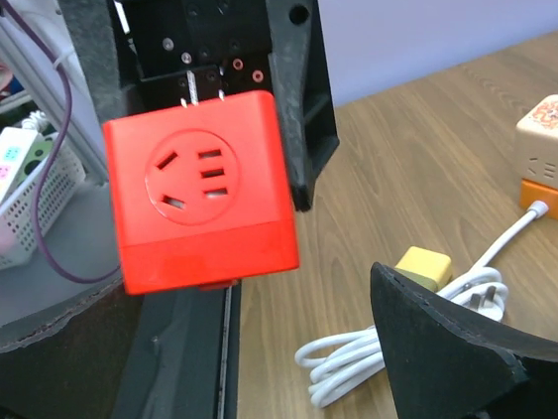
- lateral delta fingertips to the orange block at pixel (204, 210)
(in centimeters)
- left 1.6 cm
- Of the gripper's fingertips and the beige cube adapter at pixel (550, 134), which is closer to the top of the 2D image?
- the beige cube adapter at pixel (550, 134)
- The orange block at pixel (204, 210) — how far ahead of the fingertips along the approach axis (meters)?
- ~0.007 m
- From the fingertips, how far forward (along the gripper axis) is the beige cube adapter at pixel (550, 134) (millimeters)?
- ~176 mm
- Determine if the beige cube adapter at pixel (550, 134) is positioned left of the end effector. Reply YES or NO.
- NO
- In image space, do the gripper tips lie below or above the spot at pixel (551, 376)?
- above
